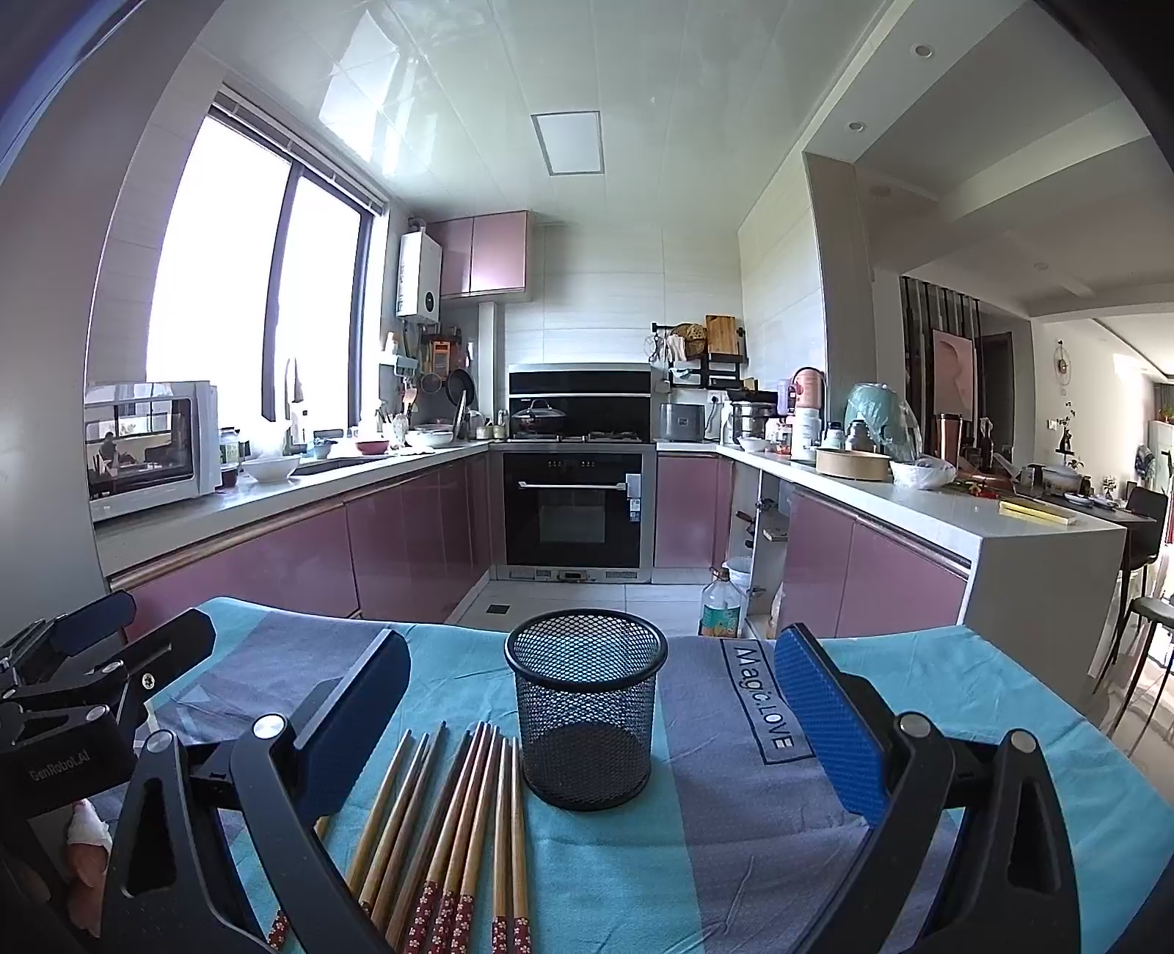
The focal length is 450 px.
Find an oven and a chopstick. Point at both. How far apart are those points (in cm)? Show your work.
Oven: pixel (577, 505), depth ≈ 244.5 cm
Chopstick: pixel (397, 862), depth ≈ 16.3 cm
Gap across the image ≈ 20.2 cm
Depth gap = 244.5 - 16.3 = 228.2 cm
Straight-line distance = √(gap across the image² + depth gap²) = √(20.2² + 228.2²) = 229.1 cm
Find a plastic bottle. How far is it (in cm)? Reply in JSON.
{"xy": [719, 597], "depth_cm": 175.8}
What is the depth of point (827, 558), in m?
1.034
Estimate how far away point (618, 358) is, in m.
2.780
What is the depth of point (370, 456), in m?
1.665
